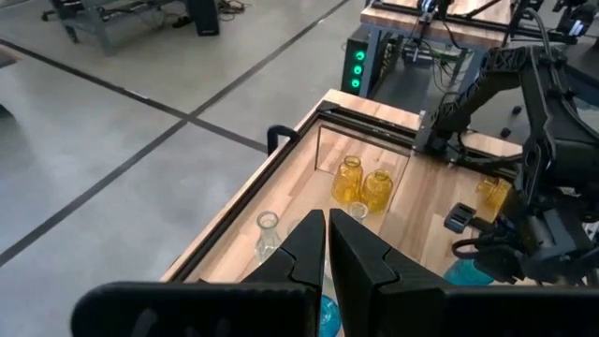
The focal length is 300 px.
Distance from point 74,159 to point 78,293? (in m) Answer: Approximately 1.013 m.
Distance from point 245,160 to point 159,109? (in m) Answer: Approximately 0.959 m.
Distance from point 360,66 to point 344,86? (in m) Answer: Approximately 0.244 m.
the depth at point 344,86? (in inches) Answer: Approximately 99.5 in.
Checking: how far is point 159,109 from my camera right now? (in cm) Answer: Approximately 244.6 cm.
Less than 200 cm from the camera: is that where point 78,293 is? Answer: Yes.
